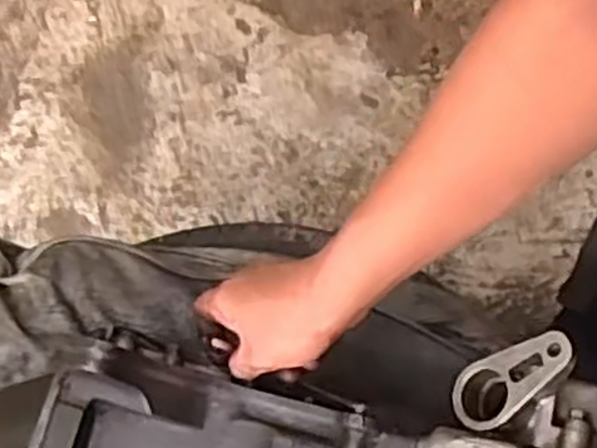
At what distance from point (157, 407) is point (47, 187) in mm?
879

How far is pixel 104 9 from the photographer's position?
4.591ft

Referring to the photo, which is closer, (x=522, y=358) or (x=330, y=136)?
(x=522, y=358)

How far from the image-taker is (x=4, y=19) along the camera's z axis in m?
1.427

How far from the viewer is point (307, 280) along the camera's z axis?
1.686 ft

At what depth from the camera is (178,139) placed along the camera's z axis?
1.373 meters

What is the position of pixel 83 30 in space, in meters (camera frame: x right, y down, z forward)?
(-0.338, -0.305, 1.406)

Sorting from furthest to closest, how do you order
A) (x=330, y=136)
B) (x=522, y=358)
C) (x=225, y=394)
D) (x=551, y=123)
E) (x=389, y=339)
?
1. (x=330, y=136)
2. (x=389, y=339)
3. (x=225, y=394)
4. (x=522, y=358)
5. (x=551, y=123)

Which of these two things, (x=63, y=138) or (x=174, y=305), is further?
(x=63, y=138)

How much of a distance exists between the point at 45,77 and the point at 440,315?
871 millimetres

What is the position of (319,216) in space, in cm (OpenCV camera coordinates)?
(3.1, -1.1, 130.7)

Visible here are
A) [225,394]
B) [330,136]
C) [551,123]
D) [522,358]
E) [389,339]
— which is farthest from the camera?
[330,136]

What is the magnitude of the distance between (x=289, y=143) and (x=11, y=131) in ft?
1.404

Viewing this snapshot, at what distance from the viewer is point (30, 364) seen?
72.1 centimetres

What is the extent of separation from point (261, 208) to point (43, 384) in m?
0.723

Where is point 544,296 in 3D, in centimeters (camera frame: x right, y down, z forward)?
(36.3, 10.7, 129.2)

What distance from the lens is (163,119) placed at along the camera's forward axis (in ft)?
4.534

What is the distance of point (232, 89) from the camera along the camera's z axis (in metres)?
1.385

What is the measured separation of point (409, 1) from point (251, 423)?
3.283 feet

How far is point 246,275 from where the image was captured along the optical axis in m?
0.547

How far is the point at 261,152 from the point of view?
136.5cm

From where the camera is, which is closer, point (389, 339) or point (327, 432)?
point (327, 432)

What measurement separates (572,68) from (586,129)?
1.58 inches
